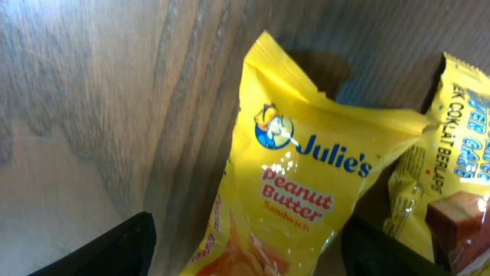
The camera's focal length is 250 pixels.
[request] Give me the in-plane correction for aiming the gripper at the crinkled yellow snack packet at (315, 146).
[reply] 2.2 centimeters to the right / 3.7 centimeters up
